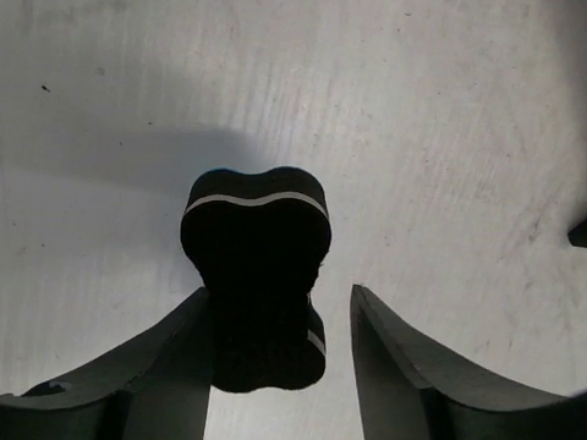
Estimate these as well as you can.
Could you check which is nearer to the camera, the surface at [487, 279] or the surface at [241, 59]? the surface at [241, 59]
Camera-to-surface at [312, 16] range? 6.3 inches
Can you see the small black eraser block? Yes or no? yes
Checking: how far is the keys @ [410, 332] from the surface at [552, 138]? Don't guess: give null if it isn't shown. null
